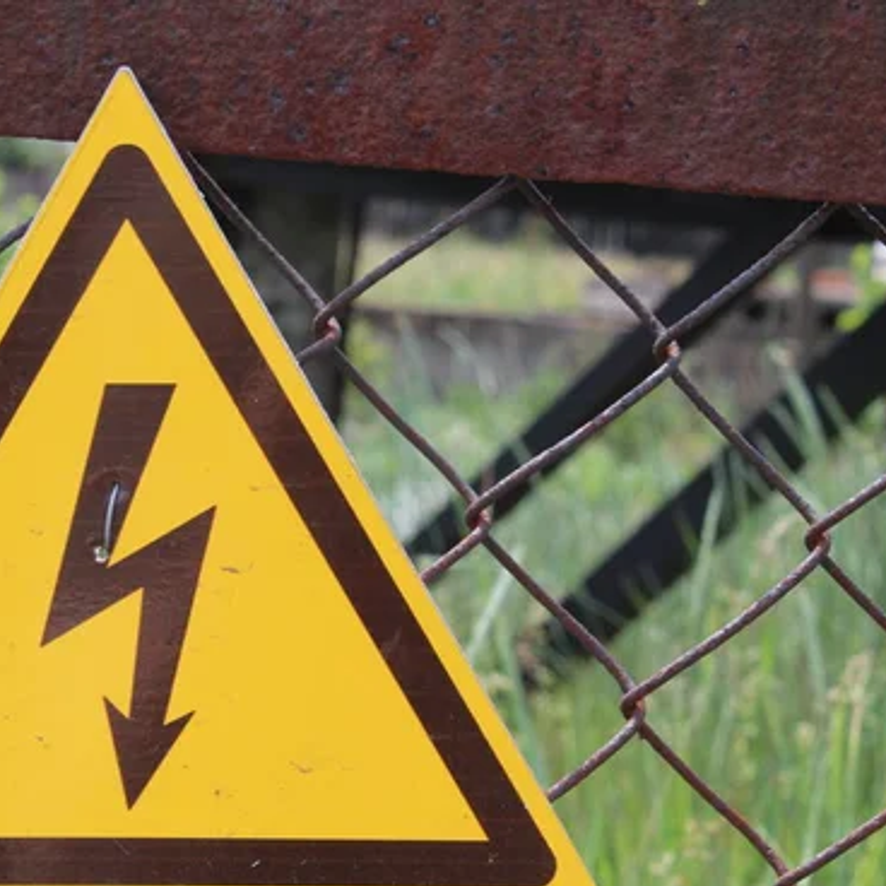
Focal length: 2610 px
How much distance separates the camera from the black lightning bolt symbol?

0.597 m

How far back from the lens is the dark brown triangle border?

0.605 m

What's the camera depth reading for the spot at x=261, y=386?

0.595 m

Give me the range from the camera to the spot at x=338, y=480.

0.598 m

